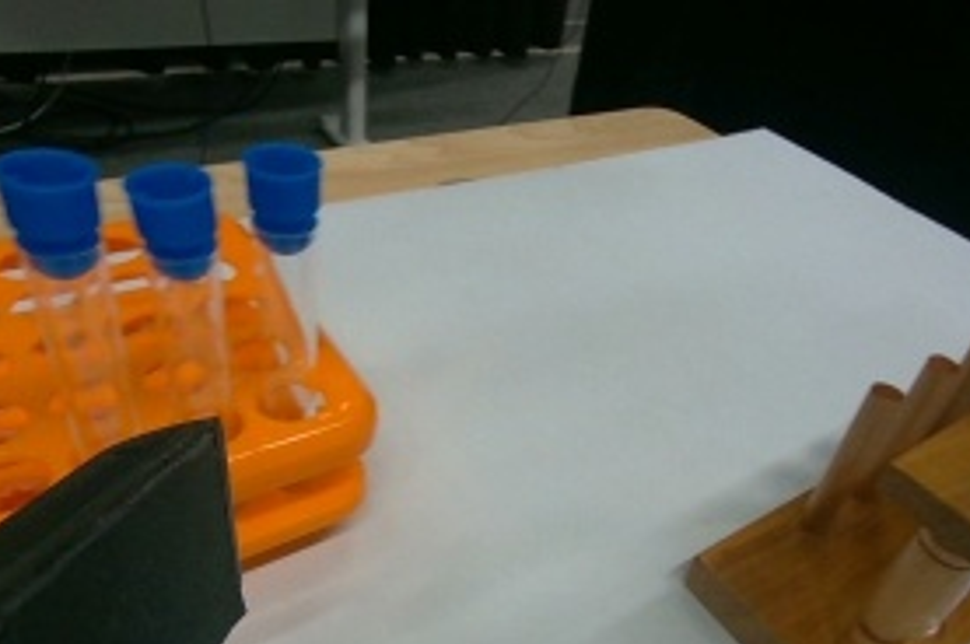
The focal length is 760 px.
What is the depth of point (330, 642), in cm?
20.8
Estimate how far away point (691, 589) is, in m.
0.240
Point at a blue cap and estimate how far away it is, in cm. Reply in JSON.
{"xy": [166, 187], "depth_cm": 14.8}
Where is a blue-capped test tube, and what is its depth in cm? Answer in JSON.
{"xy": [43, 176], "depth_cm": 13.3}
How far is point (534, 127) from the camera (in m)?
0.549
